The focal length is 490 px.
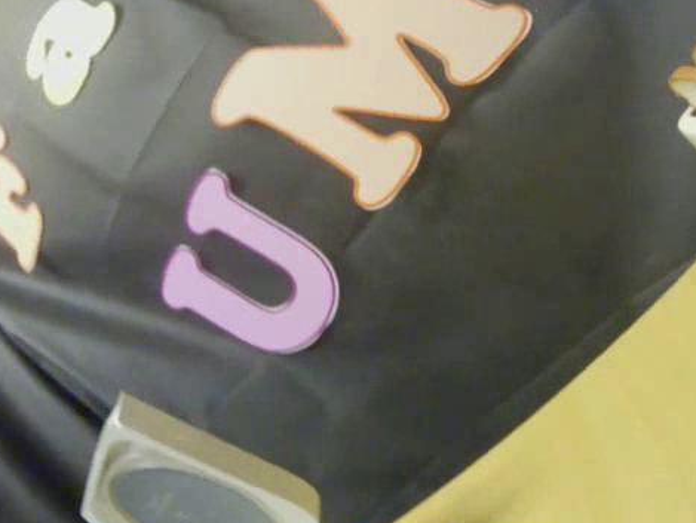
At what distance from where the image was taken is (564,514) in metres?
0.346

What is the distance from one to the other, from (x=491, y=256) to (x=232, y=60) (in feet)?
1.538

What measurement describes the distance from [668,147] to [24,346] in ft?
3.682

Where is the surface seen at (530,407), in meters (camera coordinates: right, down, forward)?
(0.276, 0.246, 0.643)

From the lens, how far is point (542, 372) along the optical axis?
626mm

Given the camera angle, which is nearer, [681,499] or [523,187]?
[681,499]

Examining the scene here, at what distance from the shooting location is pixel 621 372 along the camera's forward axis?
1.455 ft

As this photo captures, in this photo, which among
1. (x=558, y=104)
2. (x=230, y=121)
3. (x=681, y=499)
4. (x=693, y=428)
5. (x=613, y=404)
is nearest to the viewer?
(x=681, y=499)

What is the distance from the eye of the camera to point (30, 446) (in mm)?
670

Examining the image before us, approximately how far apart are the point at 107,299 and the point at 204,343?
0.643 feet

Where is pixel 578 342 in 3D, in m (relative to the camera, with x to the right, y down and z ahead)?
(0.322, 0.121, 0.596)

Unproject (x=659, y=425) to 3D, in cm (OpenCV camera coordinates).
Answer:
(27.7, 15.6, 32.9)

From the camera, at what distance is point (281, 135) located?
1.995ft

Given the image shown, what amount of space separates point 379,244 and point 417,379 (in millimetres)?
236

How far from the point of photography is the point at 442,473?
0.704 m

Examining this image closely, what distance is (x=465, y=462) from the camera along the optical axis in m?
0.690

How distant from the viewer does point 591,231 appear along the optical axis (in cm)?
54.0

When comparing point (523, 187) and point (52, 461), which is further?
point (52, 461)

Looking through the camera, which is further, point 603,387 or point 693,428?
point 603,387

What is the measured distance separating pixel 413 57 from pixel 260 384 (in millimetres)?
587

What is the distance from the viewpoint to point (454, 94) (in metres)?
0.535

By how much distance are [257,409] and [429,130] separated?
0.549m

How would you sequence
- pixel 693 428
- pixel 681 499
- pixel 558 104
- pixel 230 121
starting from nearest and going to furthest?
pixel 681 499 → pixel 693 428 → pixel 558 104 → pixel 230 121
